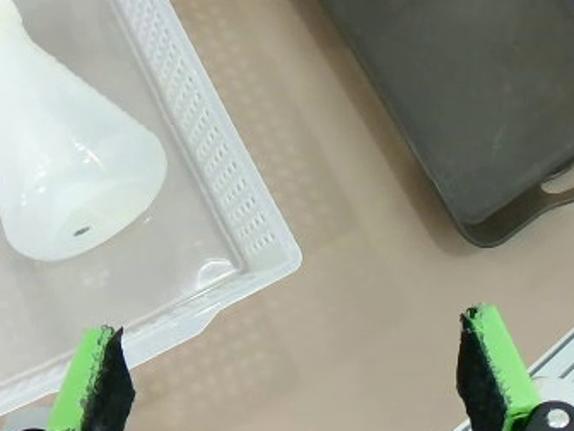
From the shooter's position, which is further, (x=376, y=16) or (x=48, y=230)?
(x=376, y=16)

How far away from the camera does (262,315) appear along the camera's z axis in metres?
0.413

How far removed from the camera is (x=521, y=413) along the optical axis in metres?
0.105

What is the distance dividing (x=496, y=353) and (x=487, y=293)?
0.363 m

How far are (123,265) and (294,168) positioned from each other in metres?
0.137

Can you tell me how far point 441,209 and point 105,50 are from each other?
0.276 meters

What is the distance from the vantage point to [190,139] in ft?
1.337

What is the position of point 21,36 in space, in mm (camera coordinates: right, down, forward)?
(-165, -109, 349)

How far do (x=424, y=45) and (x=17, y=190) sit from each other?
33.8 cm

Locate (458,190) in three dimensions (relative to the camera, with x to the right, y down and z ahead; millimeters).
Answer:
(133, -18, 469)

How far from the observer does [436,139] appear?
1.550ft

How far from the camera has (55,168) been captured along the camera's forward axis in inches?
11.94

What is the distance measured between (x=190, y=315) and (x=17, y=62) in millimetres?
179

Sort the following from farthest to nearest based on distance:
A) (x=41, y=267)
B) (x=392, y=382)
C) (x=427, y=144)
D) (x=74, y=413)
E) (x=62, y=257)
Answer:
(x=427, y=144) → (x=392, y=382) → (x=41, y=267) → (x=62, y=257) → (x=74, y=413)

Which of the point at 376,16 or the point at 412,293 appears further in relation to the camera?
the point at 376,16

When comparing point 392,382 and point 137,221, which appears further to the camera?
point 392,382

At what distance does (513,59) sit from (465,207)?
150 mm

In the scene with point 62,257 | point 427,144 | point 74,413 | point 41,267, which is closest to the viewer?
point 74,413

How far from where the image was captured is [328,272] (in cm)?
43.1

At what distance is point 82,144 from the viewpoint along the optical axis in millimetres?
316

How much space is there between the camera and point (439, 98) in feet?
1.578

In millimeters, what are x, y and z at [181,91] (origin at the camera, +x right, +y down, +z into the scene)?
(-67, -78, 384)

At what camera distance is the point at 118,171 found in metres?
0.321
